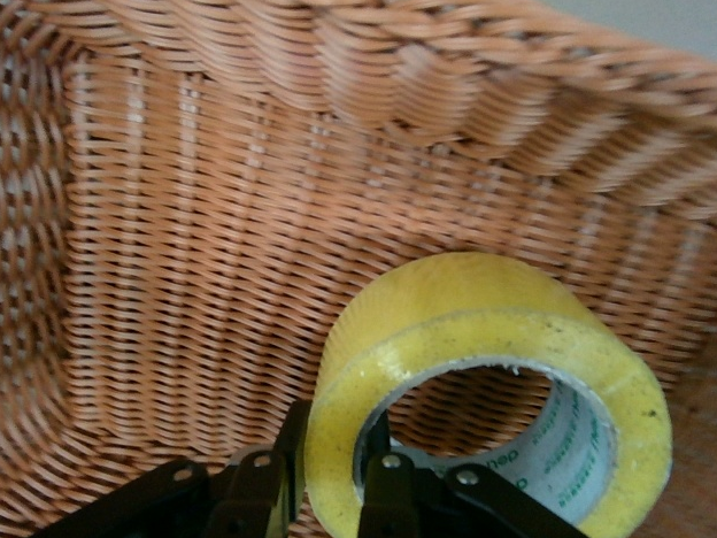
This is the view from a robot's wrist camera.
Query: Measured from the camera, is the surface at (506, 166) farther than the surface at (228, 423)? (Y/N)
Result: N
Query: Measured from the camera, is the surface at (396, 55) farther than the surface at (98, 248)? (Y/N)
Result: N
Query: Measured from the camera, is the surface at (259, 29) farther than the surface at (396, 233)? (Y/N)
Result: N
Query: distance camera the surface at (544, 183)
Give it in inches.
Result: 6.8 inches
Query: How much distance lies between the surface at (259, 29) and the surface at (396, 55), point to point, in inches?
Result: 1.6 inches
